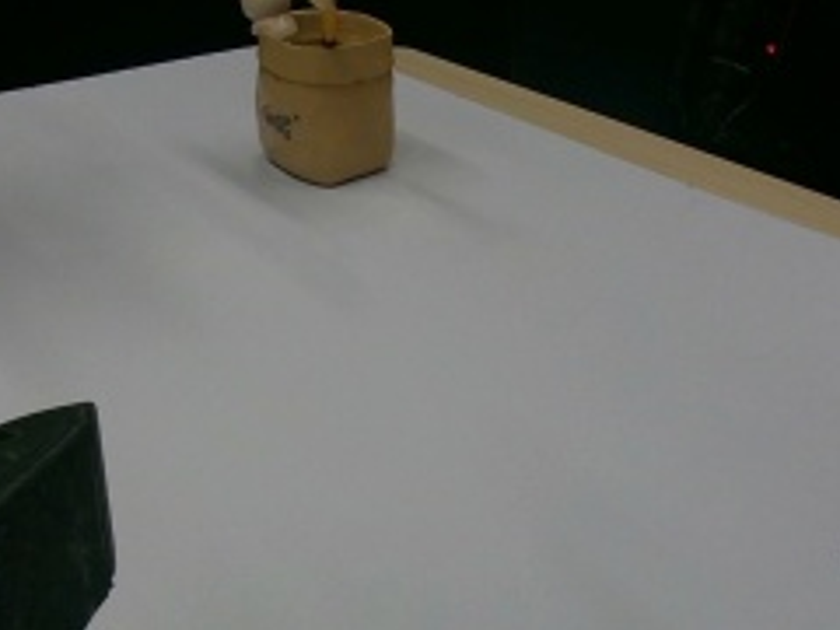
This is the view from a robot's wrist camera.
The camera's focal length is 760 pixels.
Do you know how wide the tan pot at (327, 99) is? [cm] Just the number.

7.4

